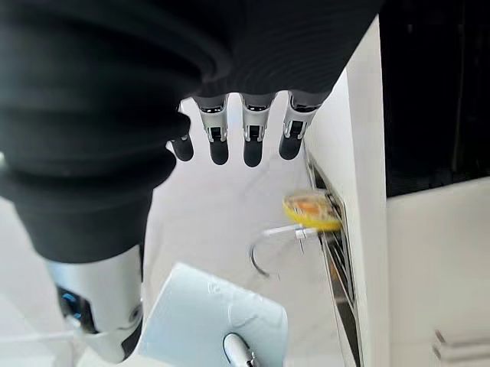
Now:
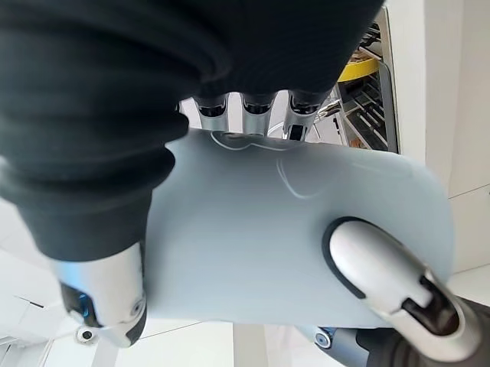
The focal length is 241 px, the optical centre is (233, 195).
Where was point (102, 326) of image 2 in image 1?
on the gripper
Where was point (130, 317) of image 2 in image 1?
on the gripper
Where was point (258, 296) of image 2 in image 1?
out of view
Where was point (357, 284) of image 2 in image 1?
out of view
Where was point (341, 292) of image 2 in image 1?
out of view
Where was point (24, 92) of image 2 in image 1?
on the gripper
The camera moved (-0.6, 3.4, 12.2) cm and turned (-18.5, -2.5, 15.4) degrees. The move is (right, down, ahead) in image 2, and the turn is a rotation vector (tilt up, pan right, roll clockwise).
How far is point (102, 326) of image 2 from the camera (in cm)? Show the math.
In image 1: it moves with the camera, so can't triangulate
Depth ≈ 8.1 cm
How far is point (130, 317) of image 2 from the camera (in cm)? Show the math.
In image 1: it moves with the camera, so can't triangulate
Depth ≈ 8.7 cm
